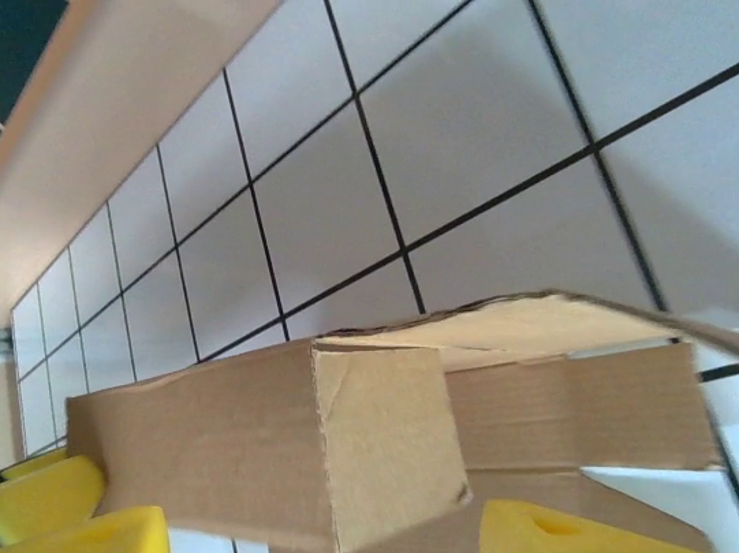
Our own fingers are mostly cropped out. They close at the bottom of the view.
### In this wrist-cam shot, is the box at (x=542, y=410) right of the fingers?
yes

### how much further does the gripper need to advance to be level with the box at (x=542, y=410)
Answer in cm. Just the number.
12.8

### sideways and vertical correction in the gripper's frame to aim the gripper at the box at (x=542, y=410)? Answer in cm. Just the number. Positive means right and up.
[9.9, -6.3]

